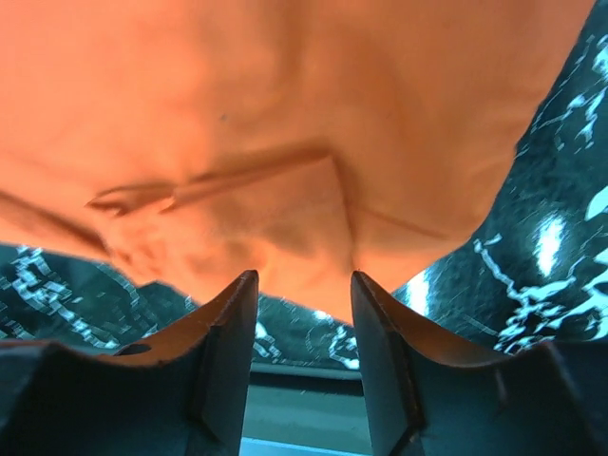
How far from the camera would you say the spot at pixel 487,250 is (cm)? Around 16.8 cm.
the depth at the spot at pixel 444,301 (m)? The spot at pixel 444,301 sits about 0.196 m away.
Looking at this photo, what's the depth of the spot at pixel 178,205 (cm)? I'd say 14.2 cm.
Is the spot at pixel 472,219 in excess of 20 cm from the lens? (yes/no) No.
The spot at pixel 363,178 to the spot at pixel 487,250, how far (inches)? About 2.9 in apart.
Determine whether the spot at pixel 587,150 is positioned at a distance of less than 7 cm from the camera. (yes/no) No.
